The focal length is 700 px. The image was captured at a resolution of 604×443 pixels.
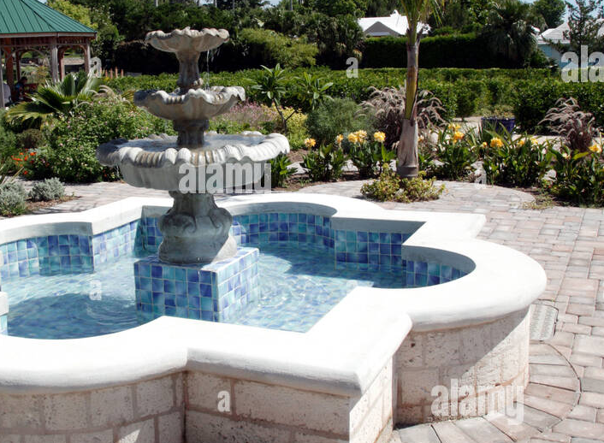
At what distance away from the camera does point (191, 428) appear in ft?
11.7

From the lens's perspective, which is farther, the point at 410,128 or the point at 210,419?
the point at 410,128

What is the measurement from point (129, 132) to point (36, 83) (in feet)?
48.4

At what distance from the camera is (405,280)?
229 inches

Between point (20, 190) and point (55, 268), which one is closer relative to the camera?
point (55, 268)

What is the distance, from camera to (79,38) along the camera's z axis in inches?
883

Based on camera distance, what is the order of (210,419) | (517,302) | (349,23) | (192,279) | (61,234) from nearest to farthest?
(210,419) → (517,302) → (192,279) → (61,234) → (349,23)

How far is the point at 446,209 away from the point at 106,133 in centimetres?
624

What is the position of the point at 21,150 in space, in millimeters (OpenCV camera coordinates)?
(-5719, -1461, 13752)

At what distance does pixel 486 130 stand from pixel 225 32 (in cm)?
926

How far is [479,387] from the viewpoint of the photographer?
4.24 meters

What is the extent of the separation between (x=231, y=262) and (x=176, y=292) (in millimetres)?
475

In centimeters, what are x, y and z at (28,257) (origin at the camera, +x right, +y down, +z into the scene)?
(-254, 34, 626)

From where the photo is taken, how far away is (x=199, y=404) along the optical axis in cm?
353

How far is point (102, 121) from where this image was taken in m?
12.6

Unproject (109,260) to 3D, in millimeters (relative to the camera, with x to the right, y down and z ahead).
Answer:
(-1884, 383, 6697)

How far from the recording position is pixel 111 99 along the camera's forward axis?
13.9m

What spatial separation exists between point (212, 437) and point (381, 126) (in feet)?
35.3

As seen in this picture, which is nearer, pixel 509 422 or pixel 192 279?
pixel 509 422

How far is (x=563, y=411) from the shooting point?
4.37 metres

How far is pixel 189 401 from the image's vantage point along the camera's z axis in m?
3.56

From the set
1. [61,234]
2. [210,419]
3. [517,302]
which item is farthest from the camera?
[61,234]

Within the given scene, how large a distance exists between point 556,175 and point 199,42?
7897 millimetres
